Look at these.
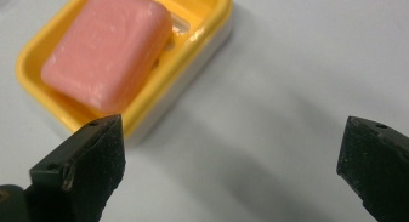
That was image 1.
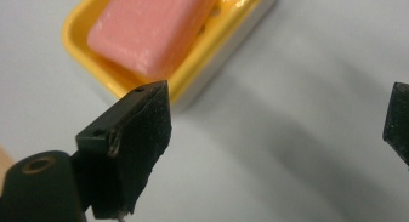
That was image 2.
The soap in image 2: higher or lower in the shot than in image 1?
higher

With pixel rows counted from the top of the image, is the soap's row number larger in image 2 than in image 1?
no

